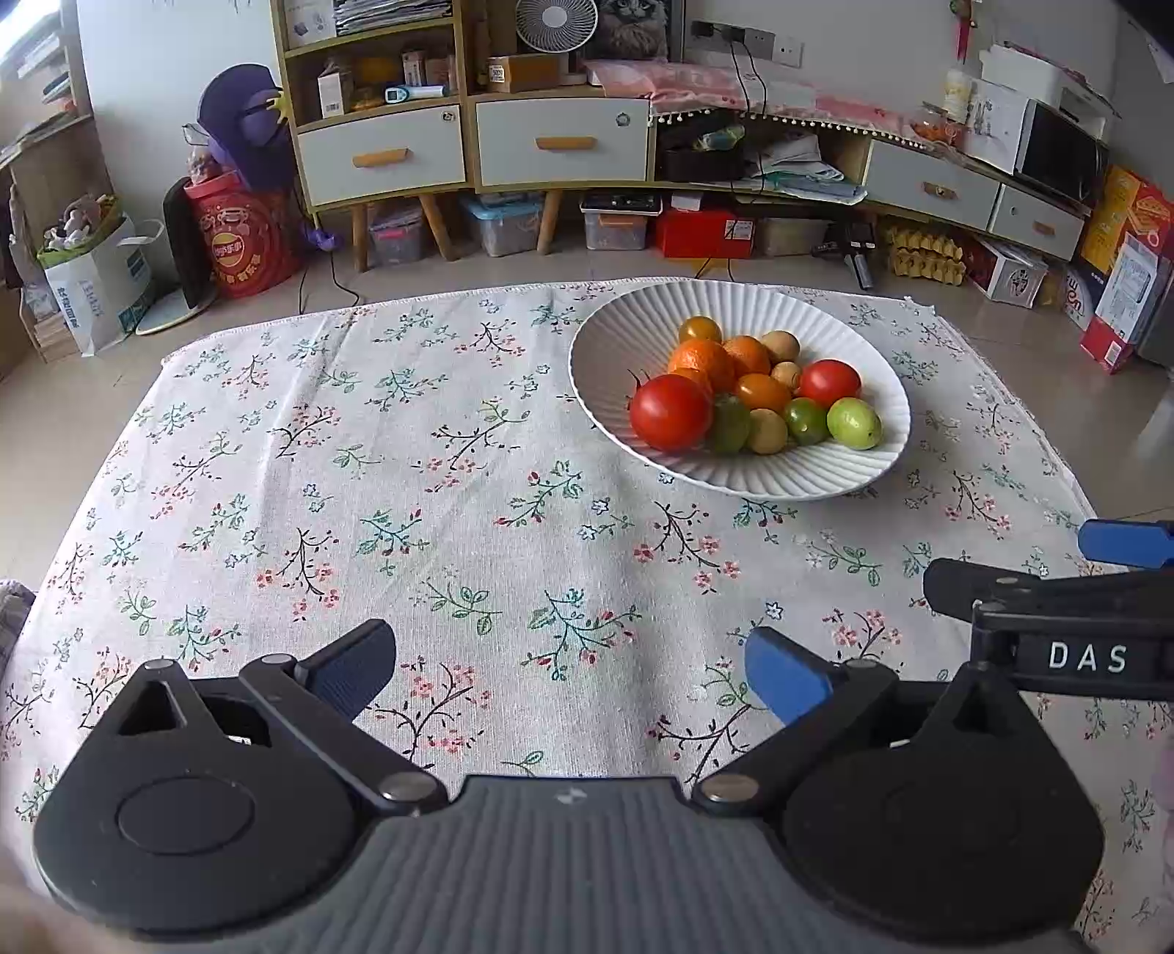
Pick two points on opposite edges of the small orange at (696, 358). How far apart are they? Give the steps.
Real span: about 4.1 cm
Opposite edges: (674, 349), (737, 377)
Span in the image = sqrt((737 - 674)^2 + (377 - 349)^2) = 69 px
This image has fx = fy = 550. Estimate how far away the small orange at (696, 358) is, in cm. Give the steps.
Distance from the camera = focal length * real span / span in the image = 550 * 4.1 / 69 = 32.7 cm
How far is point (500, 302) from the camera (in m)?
0.424
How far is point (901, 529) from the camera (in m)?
0.275
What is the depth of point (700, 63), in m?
1.017
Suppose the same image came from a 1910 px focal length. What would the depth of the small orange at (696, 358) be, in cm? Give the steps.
Distance from the camera = focal length * real span / span in the image = 1910 * 4.1 / 69 = 113.5 cm
